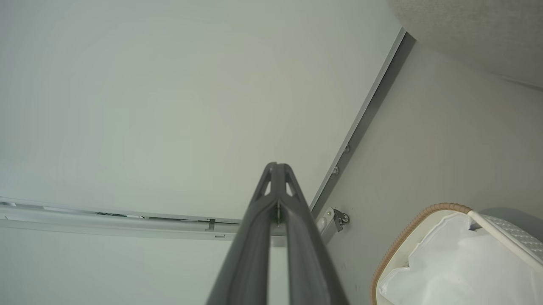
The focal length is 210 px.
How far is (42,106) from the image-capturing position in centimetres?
52.7

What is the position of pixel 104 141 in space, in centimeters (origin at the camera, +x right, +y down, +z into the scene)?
(-50.2, -3.0, 61.0)

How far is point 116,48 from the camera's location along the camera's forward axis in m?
0.488

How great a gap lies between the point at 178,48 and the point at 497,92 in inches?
27.44

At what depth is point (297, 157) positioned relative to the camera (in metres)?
0.745

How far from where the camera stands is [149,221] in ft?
2.409

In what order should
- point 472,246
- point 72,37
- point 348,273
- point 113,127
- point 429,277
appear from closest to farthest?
1. point 472,246
2. point 429,277
3. point 72,37
4. point 113,127
5. point 348,273

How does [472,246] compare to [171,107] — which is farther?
[171,107]

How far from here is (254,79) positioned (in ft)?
1.889

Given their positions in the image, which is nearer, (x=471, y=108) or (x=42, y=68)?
(x=471, y=108)

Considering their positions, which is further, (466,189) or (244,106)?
(244,106)

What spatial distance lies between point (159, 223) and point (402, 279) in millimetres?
747

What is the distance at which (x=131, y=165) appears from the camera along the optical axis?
67.1 centimetres

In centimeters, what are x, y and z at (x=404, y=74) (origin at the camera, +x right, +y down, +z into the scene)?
(39.7, -23.1, 61.2)

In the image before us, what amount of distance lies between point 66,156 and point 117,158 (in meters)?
0.149

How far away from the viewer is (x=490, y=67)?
10.23 inches

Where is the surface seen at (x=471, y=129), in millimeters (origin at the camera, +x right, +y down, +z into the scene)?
(417, -46, 419)

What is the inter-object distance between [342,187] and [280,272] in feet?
1.277

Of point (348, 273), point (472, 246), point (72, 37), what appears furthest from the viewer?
point (348, 273)

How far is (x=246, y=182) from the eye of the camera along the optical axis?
2.568ft

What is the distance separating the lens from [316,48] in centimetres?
54.9

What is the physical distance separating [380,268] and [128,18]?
30.53 inches

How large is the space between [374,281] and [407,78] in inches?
21.56
